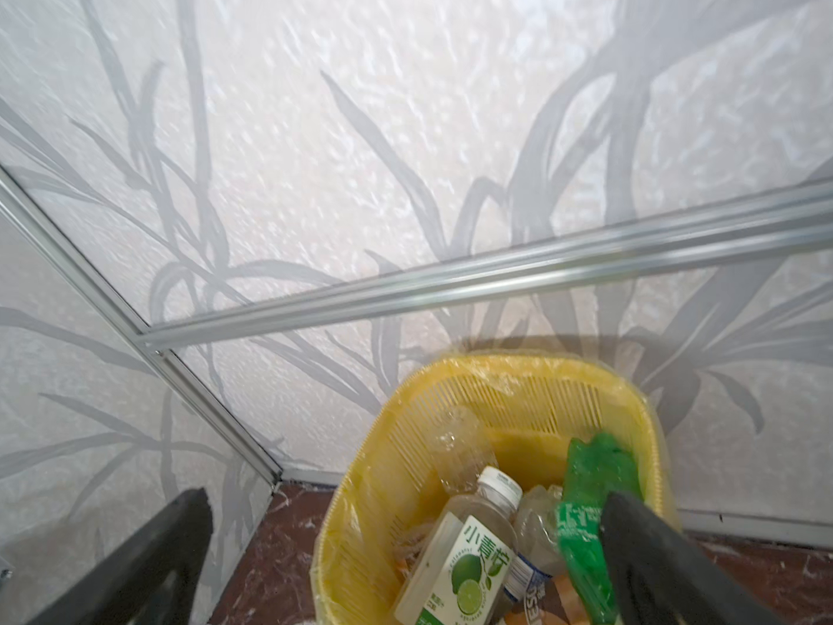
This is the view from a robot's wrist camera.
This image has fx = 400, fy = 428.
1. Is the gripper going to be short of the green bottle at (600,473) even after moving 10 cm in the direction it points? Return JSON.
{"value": true}
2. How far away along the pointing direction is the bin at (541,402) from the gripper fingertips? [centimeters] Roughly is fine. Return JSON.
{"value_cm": 24}
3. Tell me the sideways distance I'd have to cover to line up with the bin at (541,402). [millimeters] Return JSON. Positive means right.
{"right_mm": 143}
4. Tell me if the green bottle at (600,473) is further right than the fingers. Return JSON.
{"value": true}
